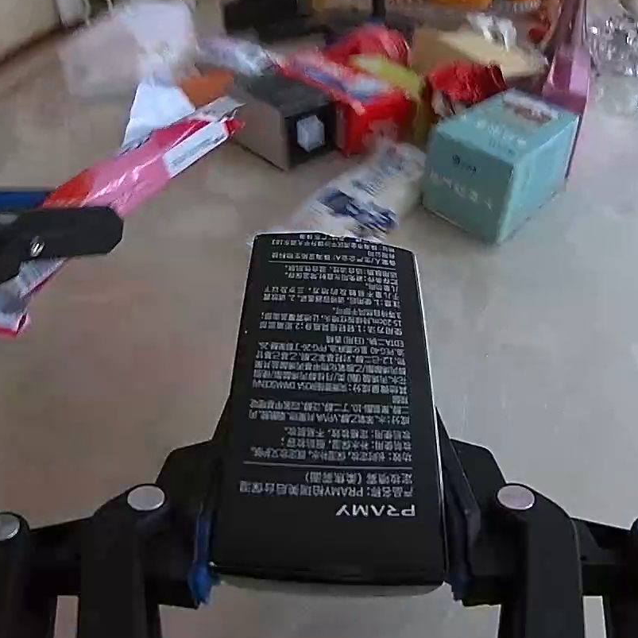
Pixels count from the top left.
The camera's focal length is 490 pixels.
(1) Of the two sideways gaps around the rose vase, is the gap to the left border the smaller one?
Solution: No
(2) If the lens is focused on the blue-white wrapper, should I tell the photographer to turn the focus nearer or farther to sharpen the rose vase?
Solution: Farther
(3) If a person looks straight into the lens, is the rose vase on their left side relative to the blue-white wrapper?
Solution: Yes
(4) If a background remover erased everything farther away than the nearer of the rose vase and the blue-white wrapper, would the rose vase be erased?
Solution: Yes
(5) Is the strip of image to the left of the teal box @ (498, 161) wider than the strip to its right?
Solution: Yes
